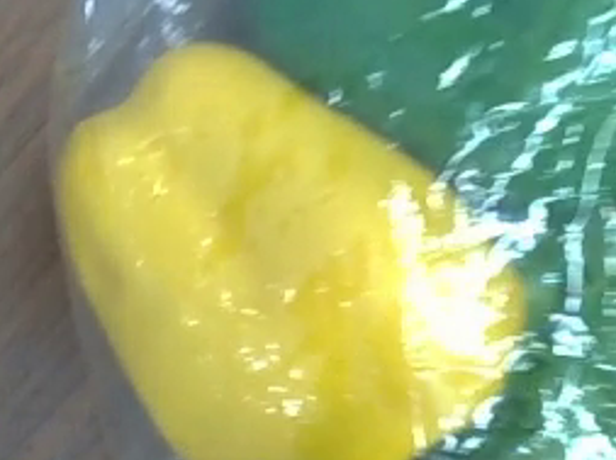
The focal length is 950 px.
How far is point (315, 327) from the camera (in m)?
0.165
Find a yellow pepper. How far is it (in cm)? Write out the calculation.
Location: (308, 312)
Edges: (83, 121), (443, 435)
Apparent size = √((443 − 83)² + (435 − 121)²) = 478 px
Physical size ≈ 8.5 cm
Depth = focal length × physical size / apparent size = 950 × 8.5 / 478 = 16.9 cm
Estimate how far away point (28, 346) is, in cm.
21.7
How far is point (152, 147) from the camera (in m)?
0.164
